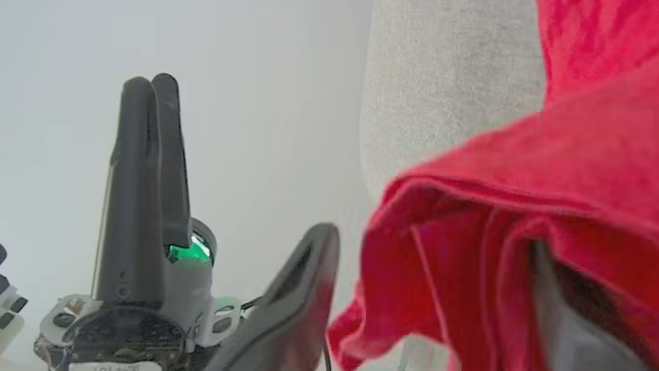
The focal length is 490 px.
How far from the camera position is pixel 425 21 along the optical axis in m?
0.335

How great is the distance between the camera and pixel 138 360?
0.692 feet

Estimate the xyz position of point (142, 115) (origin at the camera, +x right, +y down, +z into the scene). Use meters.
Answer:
(-0.071, -0.027, 0.209)

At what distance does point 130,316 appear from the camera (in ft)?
0.699

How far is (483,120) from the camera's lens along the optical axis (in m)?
0.248

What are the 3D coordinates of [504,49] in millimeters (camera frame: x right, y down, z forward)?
(86, -68, 232)

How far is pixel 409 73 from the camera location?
359 millimetres

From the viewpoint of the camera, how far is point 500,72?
23.5 cm

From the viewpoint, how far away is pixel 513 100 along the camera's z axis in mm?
220

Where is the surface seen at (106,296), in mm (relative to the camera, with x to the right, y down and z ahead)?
(-88, 45, 212)

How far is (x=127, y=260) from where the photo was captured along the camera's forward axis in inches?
8.23

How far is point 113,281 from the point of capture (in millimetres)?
210
